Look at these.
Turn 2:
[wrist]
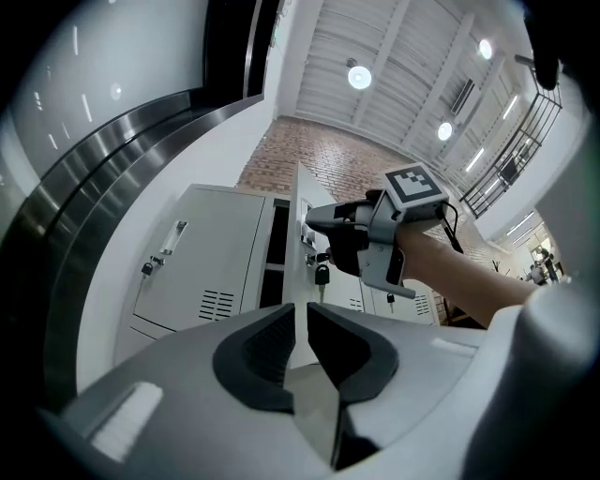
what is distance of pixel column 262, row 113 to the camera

4.5 feet.

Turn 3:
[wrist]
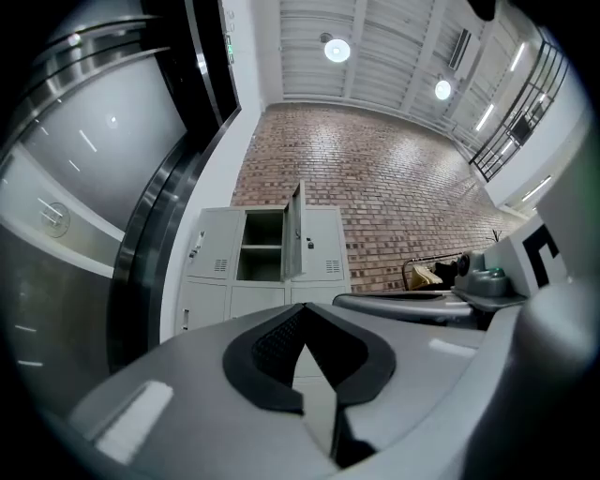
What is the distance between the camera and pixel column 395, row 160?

5.7 feet.

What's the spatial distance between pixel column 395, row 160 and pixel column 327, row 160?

3.6 feet.

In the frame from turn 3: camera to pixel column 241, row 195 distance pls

4.5 feet.

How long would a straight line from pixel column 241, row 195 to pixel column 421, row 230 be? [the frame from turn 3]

6.5 feet.

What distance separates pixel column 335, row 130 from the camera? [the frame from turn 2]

8.6 feet.

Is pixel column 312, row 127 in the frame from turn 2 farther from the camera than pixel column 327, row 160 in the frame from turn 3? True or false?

True.

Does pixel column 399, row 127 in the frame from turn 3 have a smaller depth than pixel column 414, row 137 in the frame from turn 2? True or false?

True.

